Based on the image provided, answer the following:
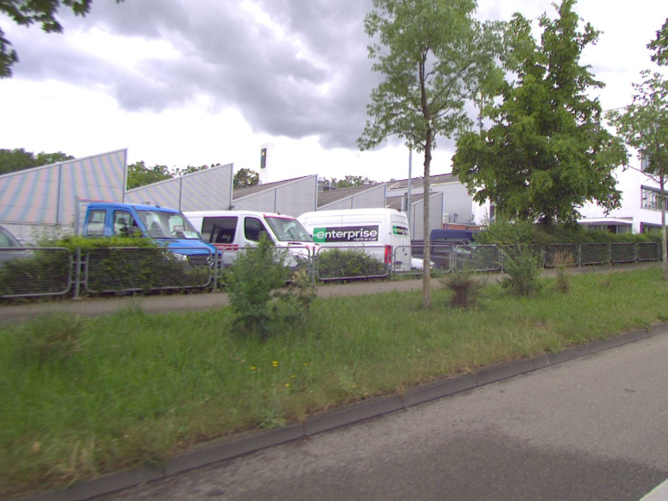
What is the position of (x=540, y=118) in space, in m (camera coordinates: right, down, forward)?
(8.37, -5.14, 20.26)

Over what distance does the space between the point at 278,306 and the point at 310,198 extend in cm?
4520

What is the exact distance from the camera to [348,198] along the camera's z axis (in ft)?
180

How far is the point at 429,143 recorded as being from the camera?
7.65 metres

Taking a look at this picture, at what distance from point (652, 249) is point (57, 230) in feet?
79.7

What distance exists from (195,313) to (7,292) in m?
3.93

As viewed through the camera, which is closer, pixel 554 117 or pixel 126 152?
pixel 554 117

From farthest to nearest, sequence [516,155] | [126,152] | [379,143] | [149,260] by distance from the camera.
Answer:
[126,152] → [516,155] → [149,260] → [379,143]

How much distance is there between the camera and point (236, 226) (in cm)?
1506

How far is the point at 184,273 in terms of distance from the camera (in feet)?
35.2

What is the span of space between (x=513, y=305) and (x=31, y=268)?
8.00 m

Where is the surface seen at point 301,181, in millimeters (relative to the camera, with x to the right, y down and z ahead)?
(-3151, -6637, 51818)

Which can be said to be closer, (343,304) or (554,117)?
(343,304)

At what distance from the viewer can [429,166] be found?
300 inches

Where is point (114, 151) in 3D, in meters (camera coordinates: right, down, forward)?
(-17.44, -7.67, 42.62)

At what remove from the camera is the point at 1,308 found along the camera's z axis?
8.66 meters

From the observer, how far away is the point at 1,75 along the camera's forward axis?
16.4 ft

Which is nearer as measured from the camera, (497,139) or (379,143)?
(379,143)

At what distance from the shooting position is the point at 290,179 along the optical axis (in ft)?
187

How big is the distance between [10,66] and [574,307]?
806 centimetres

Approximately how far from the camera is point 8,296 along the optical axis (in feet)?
29.5

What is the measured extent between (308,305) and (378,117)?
2937mm

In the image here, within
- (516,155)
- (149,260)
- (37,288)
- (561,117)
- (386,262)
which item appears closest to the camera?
(37,288)
